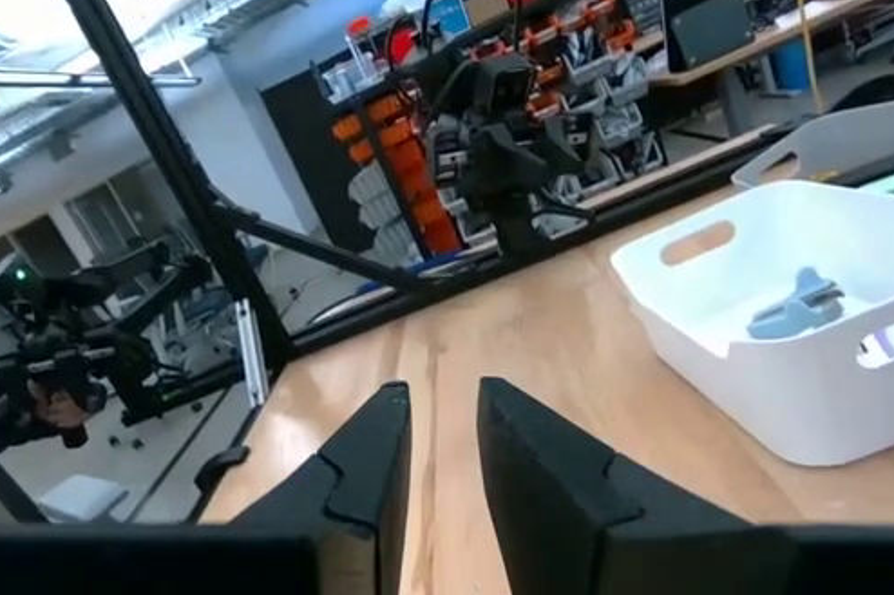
To grab the white bin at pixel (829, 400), do I steer left or right? right
What's the approach distance from the fingertips to the white bin (inches)? Leave out the unit. 5.7
